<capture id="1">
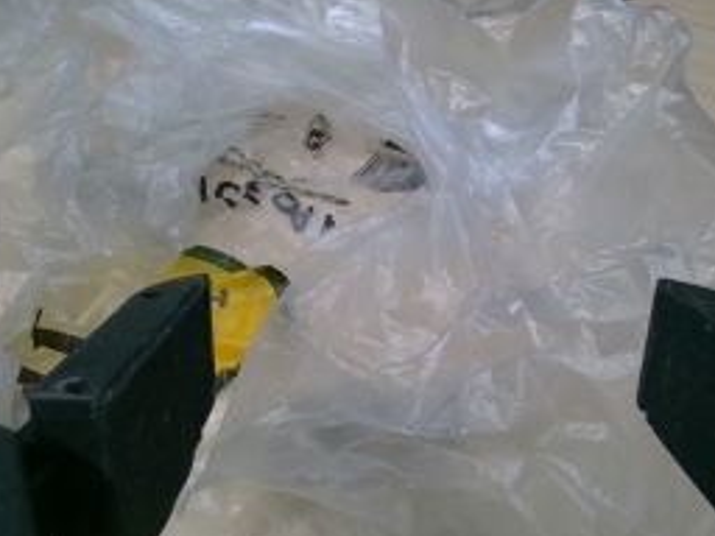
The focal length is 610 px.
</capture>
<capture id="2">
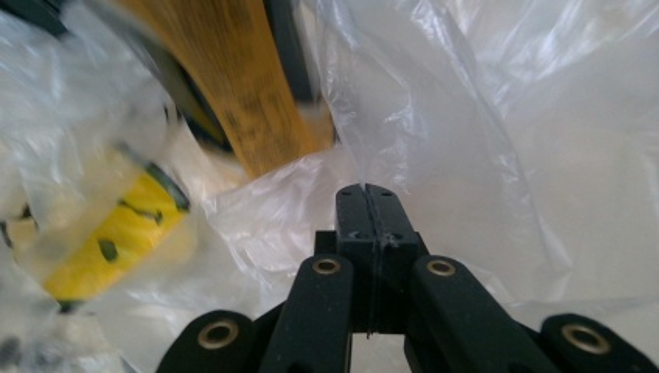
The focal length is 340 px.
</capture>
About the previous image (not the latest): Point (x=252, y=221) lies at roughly ten inches from the camera.
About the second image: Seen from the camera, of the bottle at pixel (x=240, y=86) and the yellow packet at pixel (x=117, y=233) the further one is the yellow packet.
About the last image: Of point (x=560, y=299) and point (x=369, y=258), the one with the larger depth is point (x=560, y=299).
